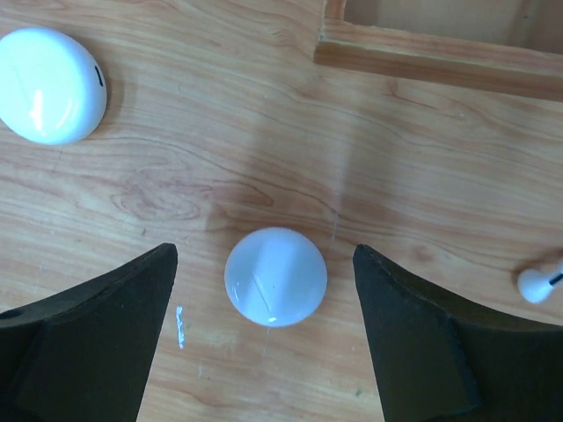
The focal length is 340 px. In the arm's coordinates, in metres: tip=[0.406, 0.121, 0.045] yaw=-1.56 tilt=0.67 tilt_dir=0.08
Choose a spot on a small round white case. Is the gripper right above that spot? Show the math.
Small round white case: at (275, 277)
Where the gripper would land: (265, 247)
Gap right in the image ≈ 0.004 m
Gap up in the image ≈ -0.013 m
Image right, in the arm's axes = (cos(yaw), sin(yaw)) = (cos(-1.56), sin(-1.56)) = (0.011, -1.000)
Image up, in the arm's axes = (-sin(yaw), cos(yaw)) = (1.000, 0.011)
Move = gap right * image right + gap up * image up = 0.004 * (0.011, -1.000) + (-0.013) * (1.000, 0.011) = (-0.013, -0.004) m
Goal = tip + move = (0.406, 0.121) + (-0.013, -0.004) = (0.393, 0.117) m
Length of the move = sqrt((-0.013)^2 + (-0.004)^2) = 0.014 m
Lined up (within 0.02 m)? 0.014 < 0.02, so yes
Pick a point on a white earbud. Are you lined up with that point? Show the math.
White earbud: at (537, 283)
Where the gripper would land: (265, 247)
Gap right in the image ≈ 0.130 m
Gap up in the image ≈ -0.018 m
Image right, in the arm's axes = (cos(yaw), sin(yaw)) = (cos(-1.56), sin(-1.56)) = (0.011, -1.000)
Image up, in the arm's axes = (-sin(yaw), cos(yaw)) = (1.000, 0.011)
Move = gap right * image right + gap up * image up = 0.130 * (0.011, -1.000) + (-0.018) * (1.000, 0.011) = (-0.017, -0.130) m
Goal = tip + move = (0.406, 0.121) + (-0.017, -0.130) = (0.389, -0.009) m
Length of the move = sqrt((-0.017)^2 + (-0.130)^2) = 0.131 m
Lined up (within 0.02 m)? 0.131 >= 0.02, so no
